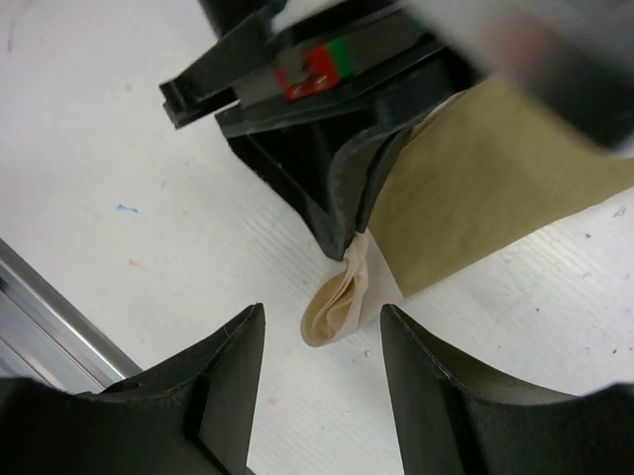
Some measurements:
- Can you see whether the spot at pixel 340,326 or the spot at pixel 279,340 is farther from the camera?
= spot at pixel 279,340
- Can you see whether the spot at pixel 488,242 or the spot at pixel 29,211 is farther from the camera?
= spot at pixel 29,211
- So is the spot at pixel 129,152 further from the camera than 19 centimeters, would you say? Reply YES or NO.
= YES
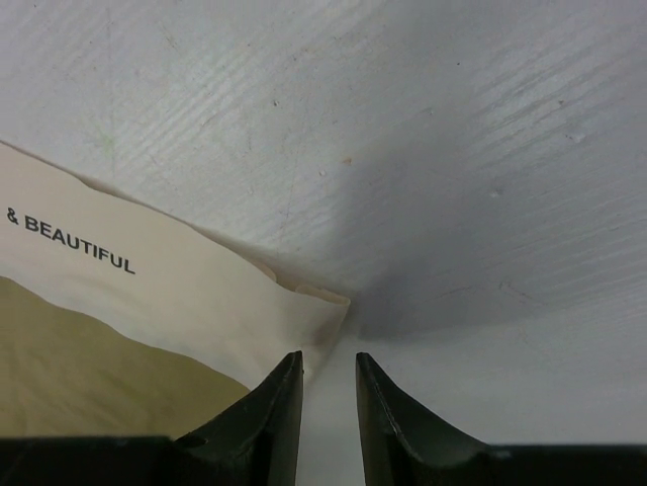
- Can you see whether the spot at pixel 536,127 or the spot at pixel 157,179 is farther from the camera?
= spot at pixel 157,179
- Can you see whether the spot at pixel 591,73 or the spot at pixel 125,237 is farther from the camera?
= spot at pixel 125,237
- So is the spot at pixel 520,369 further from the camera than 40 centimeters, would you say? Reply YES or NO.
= NO
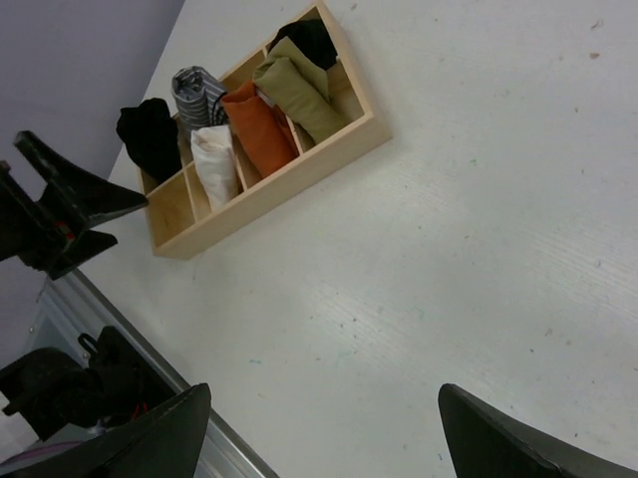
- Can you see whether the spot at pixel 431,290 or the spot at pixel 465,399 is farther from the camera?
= spot at pixel 431,290
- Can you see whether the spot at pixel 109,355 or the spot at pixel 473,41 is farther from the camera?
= spot at pixel 109,355
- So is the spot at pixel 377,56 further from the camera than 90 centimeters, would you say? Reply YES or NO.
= NO
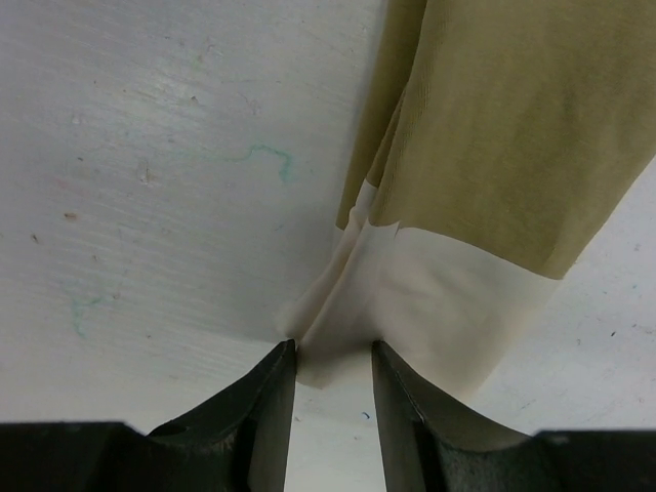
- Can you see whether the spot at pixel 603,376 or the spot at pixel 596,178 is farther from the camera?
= spot at pixel 603,376
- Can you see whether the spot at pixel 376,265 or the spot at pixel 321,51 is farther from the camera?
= spot at pixel 376,265
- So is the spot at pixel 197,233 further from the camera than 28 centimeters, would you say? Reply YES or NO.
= NO
